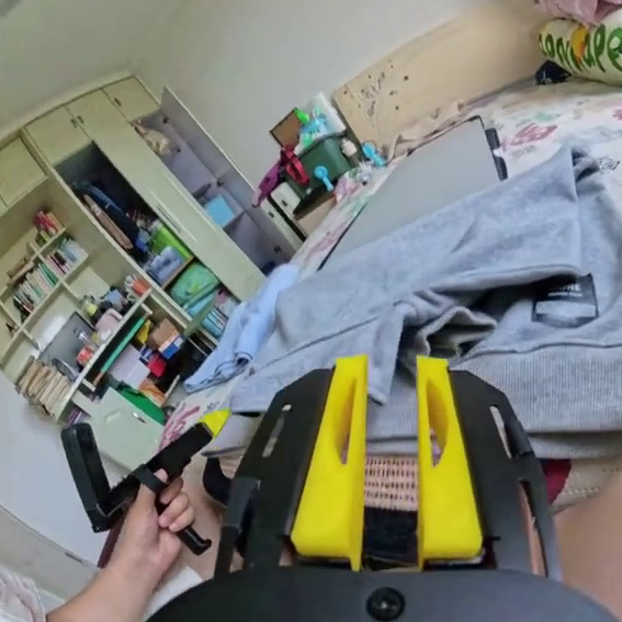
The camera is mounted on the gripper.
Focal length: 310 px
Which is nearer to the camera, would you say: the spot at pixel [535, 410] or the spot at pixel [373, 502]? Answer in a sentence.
In the depth comparison of the spot at pixel [535, 410] and the spot at pixel [373, 502], the closer one is the spot at pixel [535, 410].
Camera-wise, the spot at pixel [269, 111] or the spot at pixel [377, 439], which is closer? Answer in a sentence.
The spot at pixel [269, 111] and the spot at pixel [377, 439] differ in depth, and the closer of them is the spot at pixel [377, 439].
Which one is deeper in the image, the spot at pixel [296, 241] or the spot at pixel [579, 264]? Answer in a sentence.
Seen from the camera, of the spot at pixel [579, 264] and the spot at pixel [296, 241] the further one is the spot at pixel [296, 241].
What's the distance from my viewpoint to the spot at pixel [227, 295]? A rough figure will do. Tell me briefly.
The depth of the spot at pixel [227, 295] is 308 cm.
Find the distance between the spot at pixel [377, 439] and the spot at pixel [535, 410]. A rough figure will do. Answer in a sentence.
The actual distance between the spot at pixel [377, 439] and the spot at pixel [535, 410] is close to 13 cm.
